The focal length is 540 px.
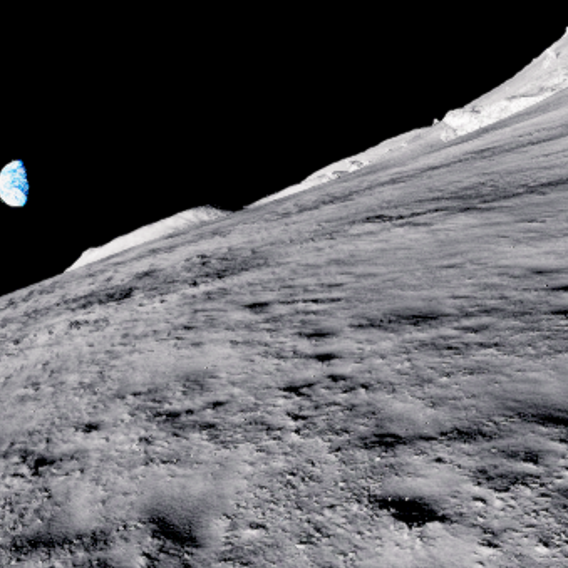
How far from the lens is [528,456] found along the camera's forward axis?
18.8 ft

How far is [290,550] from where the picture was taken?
528cm

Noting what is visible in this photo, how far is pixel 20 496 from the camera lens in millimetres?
7562

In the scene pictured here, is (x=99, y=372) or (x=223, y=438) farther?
(x=99, y=372)

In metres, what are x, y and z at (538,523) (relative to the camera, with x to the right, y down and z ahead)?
(1.92, 1.80, 4.92)

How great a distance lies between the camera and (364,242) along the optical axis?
18486 millimetres

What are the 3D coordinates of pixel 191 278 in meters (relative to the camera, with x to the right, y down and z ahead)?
(-3.89, -0.27, 22.03)

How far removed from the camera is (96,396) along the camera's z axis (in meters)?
10.8

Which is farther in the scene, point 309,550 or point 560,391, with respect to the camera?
point 560,391

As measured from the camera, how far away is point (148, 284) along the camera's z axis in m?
25.3

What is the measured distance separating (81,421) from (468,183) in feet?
66.9

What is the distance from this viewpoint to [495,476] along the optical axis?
557cm

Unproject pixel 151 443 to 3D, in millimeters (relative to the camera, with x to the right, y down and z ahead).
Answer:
(-1976, 2259, 8066)

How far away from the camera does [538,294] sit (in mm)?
9750

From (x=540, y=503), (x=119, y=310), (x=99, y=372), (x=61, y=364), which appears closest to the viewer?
(x=540, y=503)

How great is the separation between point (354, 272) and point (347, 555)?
10053 millimetres

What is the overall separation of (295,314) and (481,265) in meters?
4.06

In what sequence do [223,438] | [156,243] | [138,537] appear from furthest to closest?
1. [156,243]
2. [223,438]
3. [138,537]

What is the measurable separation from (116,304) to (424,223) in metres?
12.6

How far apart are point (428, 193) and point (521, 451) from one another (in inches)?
828

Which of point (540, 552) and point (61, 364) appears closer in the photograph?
point (540, 552)

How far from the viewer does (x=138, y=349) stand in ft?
43.7

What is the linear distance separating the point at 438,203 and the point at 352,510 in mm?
17961
